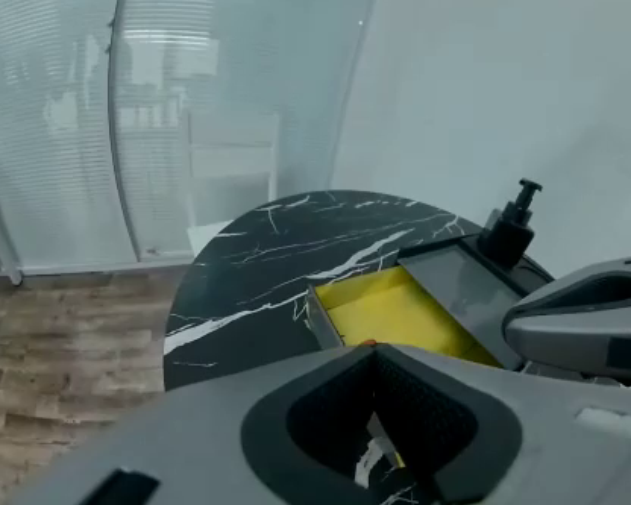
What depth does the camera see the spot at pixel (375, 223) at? About 49.6 centimetres.
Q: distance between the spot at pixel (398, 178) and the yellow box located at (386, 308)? About 92.0 centimetres.
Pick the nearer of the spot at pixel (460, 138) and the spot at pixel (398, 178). The spot at pixel (460, 138).
